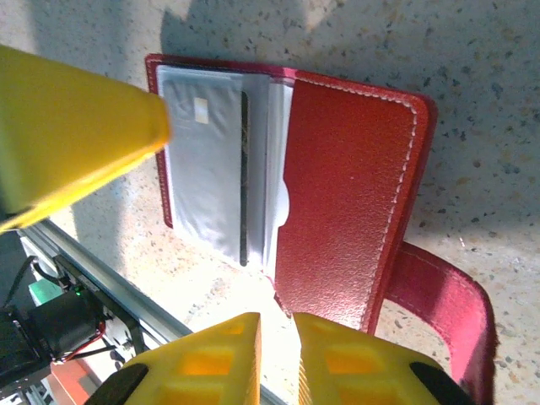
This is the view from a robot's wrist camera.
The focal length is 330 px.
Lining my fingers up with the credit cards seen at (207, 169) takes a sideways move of 3.3 cm left.
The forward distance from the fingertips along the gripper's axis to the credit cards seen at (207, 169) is 8.5 cm.
